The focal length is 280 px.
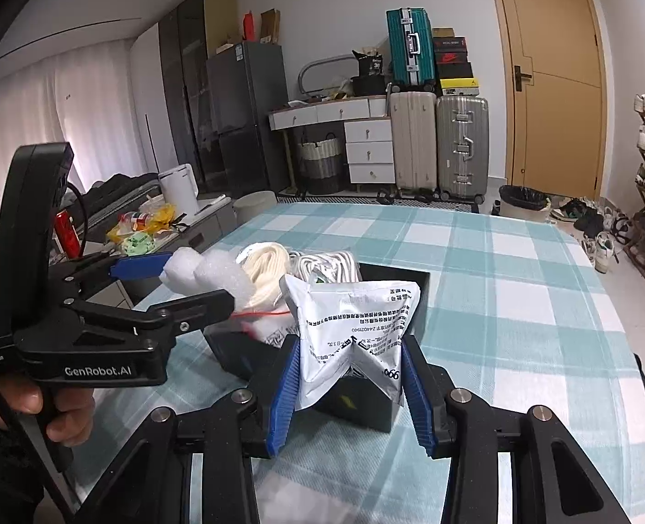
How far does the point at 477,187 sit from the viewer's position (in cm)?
161.6

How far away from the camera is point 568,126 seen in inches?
53.24

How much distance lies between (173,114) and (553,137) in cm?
360.3

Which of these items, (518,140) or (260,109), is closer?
(518,140)

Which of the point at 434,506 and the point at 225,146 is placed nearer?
the point at 434,506

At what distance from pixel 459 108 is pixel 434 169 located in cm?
46.5

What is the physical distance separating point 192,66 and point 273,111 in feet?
3.77

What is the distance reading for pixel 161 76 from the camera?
2231mm

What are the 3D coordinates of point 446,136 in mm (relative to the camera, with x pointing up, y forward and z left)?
(821, 1547, -776)

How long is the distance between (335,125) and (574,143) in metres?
2.05

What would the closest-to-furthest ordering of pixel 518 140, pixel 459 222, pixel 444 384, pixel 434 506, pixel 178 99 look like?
1. pixel 444 384
2. pixel 434 506
3. pixel 459 222
4. pixel 518 140
5. pixel 178 99

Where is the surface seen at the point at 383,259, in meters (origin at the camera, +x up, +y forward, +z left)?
(0.003, 0.400, -0.088)

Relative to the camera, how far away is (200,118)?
7.694 ft

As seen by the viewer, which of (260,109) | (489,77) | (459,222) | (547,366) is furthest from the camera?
(260,109)

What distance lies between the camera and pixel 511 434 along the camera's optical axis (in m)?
0.05

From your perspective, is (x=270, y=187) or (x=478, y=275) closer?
(x=478, y=275)

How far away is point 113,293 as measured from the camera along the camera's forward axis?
0.68 meters

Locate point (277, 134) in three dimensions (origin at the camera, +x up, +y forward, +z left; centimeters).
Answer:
(111.5, 225.6, 41.0)

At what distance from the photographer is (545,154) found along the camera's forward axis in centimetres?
159.1

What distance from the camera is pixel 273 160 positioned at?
2300 millimetres

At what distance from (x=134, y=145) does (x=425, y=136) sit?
132.09 inches

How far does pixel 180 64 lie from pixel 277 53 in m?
1.05

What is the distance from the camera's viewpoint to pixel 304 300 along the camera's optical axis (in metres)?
0.13
